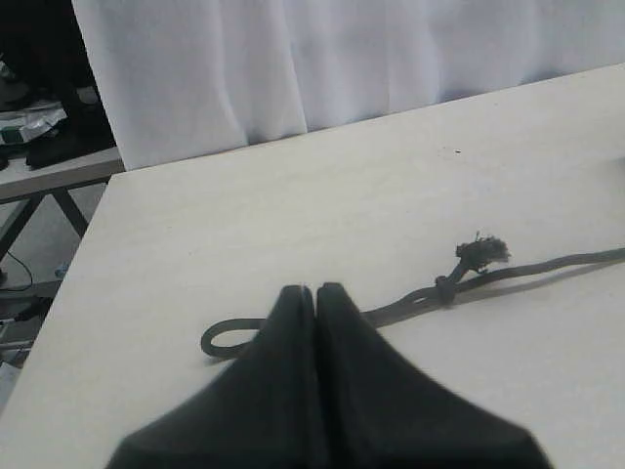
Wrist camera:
How far are the tips of the gripper jaws from the small knot near 445,287?
27.6 cm
